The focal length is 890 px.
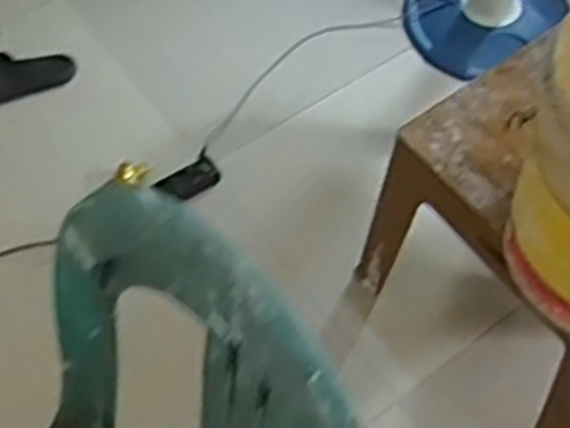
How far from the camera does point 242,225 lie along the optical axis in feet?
5.921

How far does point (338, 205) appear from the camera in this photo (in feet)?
6.135

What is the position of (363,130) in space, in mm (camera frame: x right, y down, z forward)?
(172, -185, 1912)

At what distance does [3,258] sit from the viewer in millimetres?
1757

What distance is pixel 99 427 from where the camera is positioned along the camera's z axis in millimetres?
1053

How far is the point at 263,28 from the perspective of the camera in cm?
206.8

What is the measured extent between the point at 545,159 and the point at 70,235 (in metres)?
0.503

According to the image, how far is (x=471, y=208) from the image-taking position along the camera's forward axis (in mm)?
1276

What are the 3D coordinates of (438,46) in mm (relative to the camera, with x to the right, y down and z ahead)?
(362, -393, 2043)

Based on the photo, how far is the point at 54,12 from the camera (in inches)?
80.55

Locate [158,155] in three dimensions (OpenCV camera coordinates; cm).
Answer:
(-26.2, -12.8, 187.3)

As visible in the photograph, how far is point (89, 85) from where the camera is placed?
193.0cm

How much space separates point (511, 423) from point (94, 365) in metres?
0.949

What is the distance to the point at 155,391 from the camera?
144.7 centimetres
